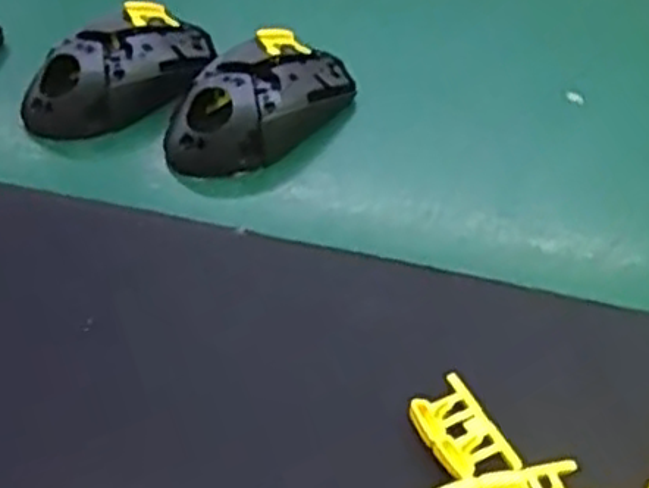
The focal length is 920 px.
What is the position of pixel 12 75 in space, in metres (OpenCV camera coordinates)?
(-0.190, -0.103, 0.560)

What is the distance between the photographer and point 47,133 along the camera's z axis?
50.9 centimetres

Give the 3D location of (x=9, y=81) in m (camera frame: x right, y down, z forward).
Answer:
(-0.189, -0.098, 0.552)

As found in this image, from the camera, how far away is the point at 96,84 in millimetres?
506

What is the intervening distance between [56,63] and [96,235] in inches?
4.92

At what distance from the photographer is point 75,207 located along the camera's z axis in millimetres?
457

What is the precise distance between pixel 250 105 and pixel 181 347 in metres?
0.138

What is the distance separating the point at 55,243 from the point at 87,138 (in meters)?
0.081

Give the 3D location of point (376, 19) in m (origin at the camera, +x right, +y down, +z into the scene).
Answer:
(0.037, -0.159, 0.643)

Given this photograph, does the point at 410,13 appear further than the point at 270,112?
Yes

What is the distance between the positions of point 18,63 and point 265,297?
0.877 ft

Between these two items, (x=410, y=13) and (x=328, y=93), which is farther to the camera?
(x=410, y=13)

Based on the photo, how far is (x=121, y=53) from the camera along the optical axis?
0.512m

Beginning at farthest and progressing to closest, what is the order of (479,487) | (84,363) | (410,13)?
1. (410,13)
2. (84,363)
3. (479,487)

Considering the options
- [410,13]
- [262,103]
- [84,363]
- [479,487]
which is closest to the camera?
[479,487]

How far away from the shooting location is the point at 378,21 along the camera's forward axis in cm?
64.3

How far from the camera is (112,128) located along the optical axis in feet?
1.692

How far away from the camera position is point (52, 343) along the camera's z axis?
1.401 ft

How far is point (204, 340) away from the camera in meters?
0.420

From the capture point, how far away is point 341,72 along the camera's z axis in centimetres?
52.9

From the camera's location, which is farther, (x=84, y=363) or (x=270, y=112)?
(x=270, y=112)

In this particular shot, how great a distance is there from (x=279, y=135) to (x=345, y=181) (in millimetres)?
166
